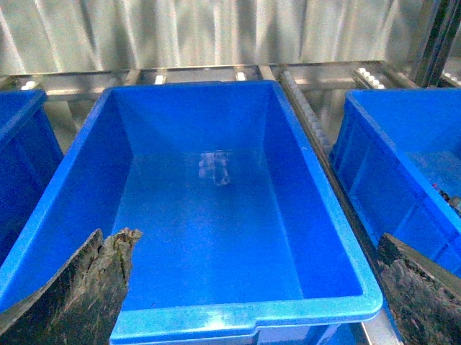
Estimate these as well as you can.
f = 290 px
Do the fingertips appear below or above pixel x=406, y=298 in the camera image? Above
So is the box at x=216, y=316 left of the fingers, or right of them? Left
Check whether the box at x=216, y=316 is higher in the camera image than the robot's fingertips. No
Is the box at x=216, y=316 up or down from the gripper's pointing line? Down
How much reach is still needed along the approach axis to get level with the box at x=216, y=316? Roughly 2.7 inches
